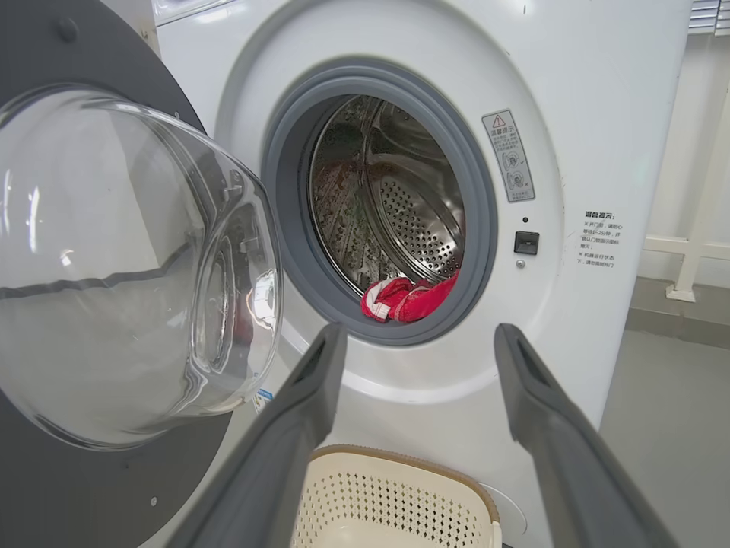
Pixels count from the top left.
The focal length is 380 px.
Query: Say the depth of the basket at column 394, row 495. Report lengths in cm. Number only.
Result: 53.7
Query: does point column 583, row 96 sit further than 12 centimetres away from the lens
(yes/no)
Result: yes
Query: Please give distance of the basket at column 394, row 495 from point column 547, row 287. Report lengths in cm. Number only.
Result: 39.9
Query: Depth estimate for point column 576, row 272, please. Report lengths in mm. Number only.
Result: 311
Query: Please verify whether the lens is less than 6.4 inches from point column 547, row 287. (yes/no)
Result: no
